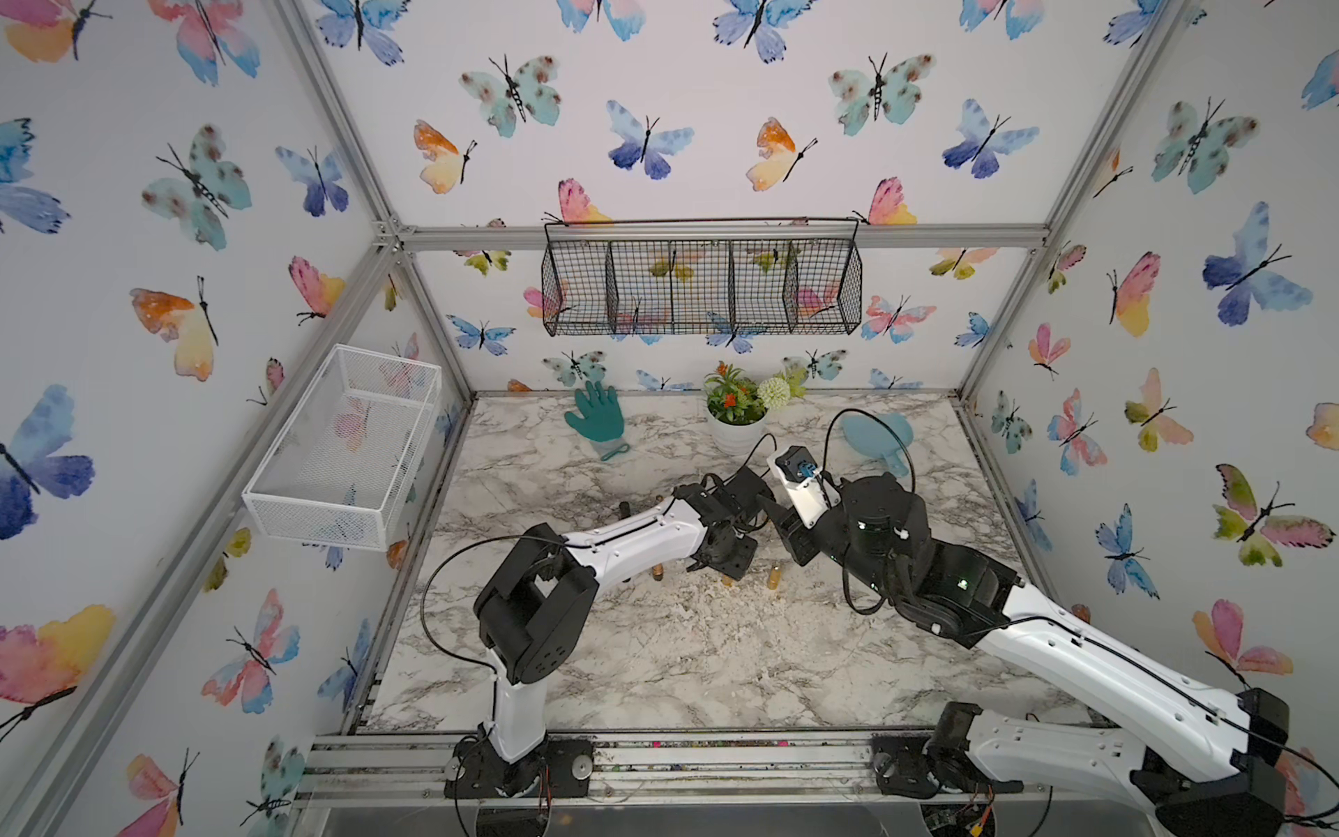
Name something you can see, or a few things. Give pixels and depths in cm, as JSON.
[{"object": "white flower pot", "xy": [738, 439], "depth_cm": 107.4}, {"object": "artificial flower plant", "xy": [732, 397], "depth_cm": 100.0}, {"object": "aluminium base rail", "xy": [338, 770], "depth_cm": 76.3}]
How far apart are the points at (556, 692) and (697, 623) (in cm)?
24.8
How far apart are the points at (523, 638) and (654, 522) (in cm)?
17.9
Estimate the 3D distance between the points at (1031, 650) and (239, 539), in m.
0.891
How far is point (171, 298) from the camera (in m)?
0.593
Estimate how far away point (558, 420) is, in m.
1.192
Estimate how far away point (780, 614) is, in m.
0.904
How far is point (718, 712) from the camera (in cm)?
80.9
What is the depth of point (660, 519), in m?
0.598
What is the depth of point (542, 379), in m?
1.250
